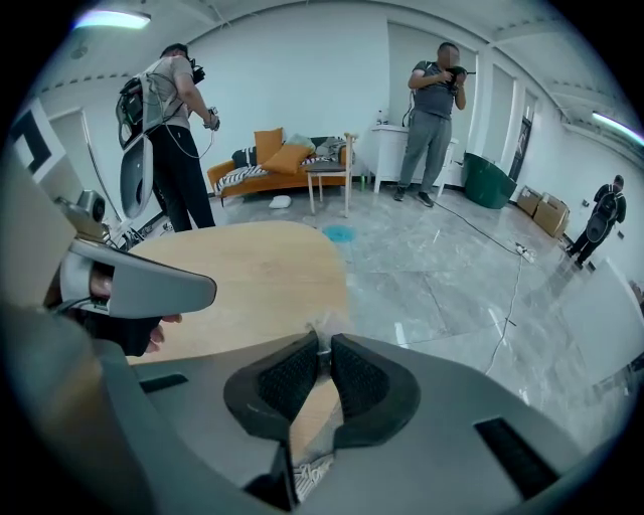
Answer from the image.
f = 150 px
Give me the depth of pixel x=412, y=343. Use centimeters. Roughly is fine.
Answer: 54cm
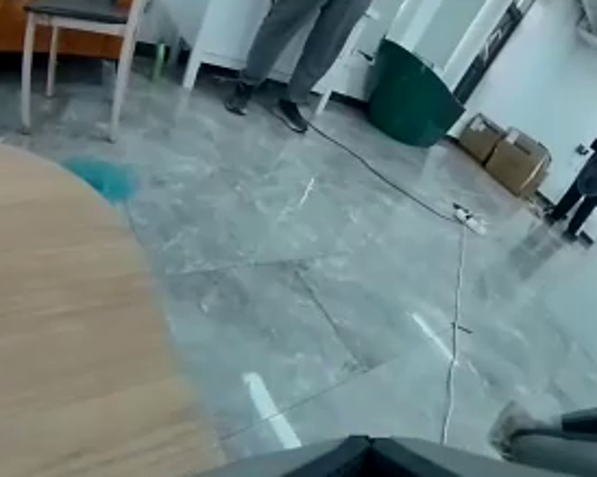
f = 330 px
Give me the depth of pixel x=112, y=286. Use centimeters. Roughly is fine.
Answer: 20cm
